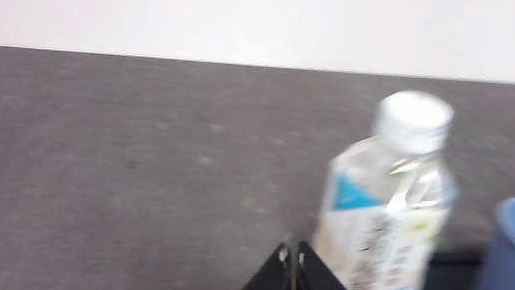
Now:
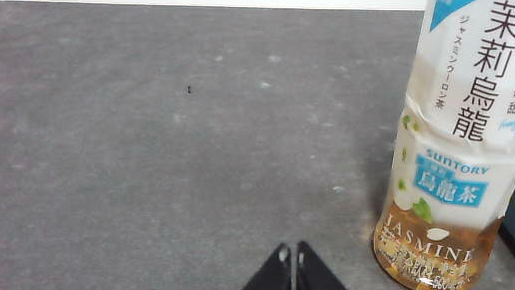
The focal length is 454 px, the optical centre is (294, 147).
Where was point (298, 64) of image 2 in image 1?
[238, 136]
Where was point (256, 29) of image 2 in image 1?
[202, 90]
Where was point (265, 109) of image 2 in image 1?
[204, 191]
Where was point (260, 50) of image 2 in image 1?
[204, 117]
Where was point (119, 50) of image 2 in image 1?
[65, 113]
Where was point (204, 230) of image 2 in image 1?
out of view
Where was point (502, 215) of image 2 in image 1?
out of view
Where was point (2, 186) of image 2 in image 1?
out of view
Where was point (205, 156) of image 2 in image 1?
[144, 246]
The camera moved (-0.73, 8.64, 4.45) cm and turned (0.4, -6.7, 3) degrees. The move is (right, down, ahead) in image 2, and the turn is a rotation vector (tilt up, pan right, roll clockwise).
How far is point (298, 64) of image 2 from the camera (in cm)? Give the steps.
Same point in image 1: (238, 136)
Lens distortion: small
Without the rotation = (238, 136) rotated by (-0.4, 6.7, -3) degrees = (291, 141)
Shift in y = 141 - 64 = 77 px
Pixels from centre = 141 - 147 = -6 px
Depth = (focal length · move down - pixels from centre · move ahead) / shift = (454 · 8.64 - (-6) · 4.45) / 77 = (3922.56 - (-26.7)) / 77 = 3949.26 / 77 = 51.3 cm
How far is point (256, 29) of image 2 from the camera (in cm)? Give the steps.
Same point in image 1: (202, 90)
Lens distortion: small
Without the rotation = (202, 90) rotated by (-0.4, 6.7, -3) degrees = (254, 98)
Shift in y = 98 - 29 = 69 px
Pixels from centre = 98 - 147 = -49 px
Depth = (focal length · move down - pixels from centre · move ahead) / shift = (454 · 8.64 - (-49) · 4.45) / 69 = (3922.56 - (-218.05)) / 69 = 4140.61 / 69 = 60.0 cm
